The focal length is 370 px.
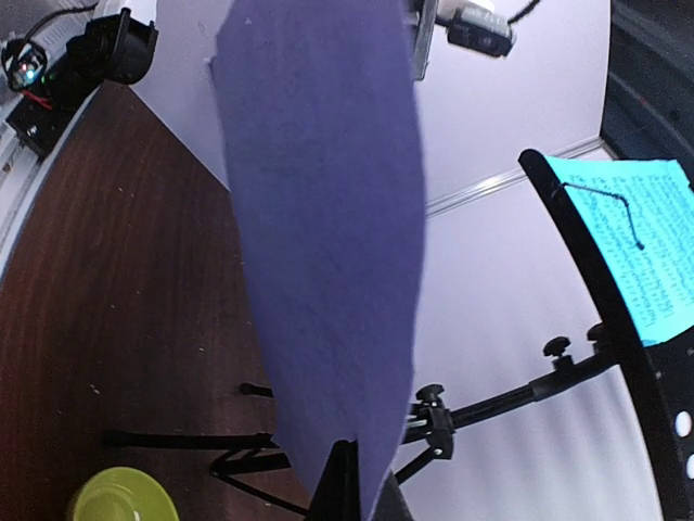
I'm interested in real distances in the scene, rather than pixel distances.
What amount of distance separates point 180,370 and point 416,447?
526 millimetres

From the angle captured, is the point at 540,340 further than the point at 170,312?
Yes

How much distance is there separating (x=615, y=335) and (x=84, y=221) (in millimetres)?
534

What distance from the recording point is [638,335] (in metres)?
0.209

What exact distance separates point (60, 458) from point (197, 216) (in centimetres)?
44.7

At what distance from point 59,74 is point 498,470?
0.962 m

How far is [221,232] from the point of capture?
64.7cm

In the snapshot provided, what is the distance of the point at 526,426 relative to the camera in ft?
2.119

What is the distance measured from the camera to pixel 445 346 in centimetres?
80.2

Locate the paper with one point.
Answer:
(325, 217)

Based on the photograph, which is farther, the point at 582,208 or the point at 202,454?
the point at 202,454

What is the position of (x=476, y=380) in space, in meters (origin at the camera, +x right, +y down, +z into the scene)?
(0.269, 0.265, 0.737)

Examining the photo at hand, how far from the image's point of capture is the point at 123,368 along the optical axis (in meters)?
0.333

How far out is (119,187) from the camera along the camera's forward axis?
42.1cm

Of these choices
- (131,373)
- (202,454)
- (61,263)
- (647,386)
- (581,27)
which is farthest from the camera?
(581,27)

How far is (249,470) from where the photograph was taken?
1.200 feet

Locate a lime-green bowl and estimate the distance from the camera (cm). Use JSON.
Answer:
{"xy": [125, 502], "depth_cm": 24.4}

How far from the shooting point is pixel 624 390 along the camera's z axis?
59.3 centimetres

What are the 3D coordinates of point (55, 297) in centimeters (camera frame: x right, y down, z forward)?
(-29.3, 4.0, 28.0)
